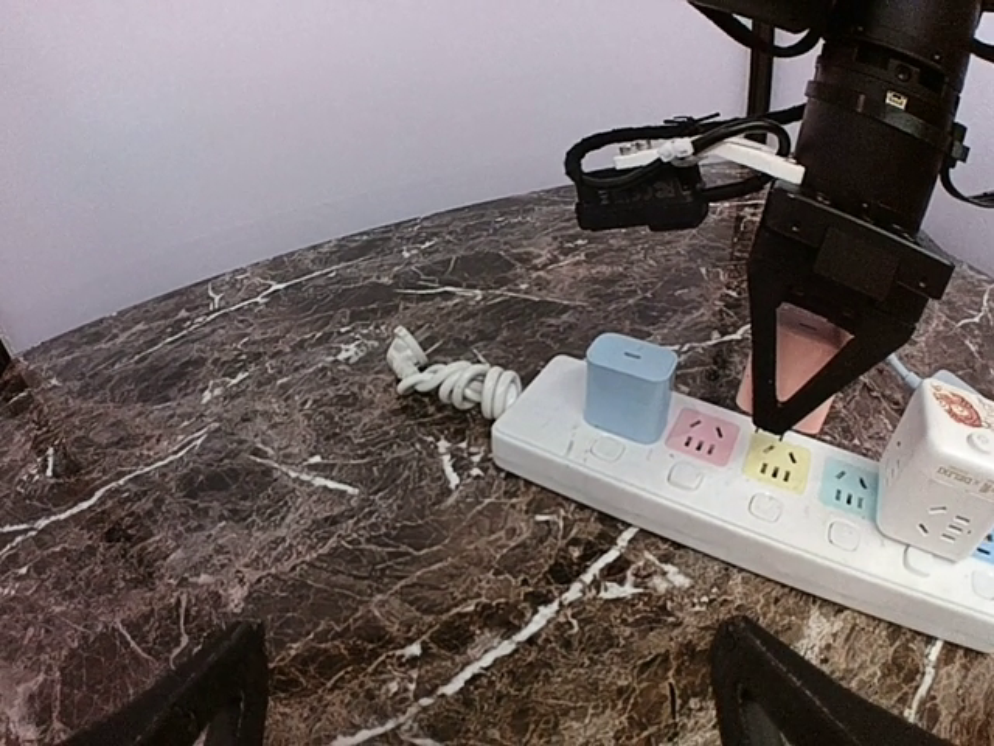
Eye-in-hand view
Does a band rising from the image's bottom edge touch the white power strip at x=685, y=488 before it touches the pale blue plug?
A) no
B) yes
B
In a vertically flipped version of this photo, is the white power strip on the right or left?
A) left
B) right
B
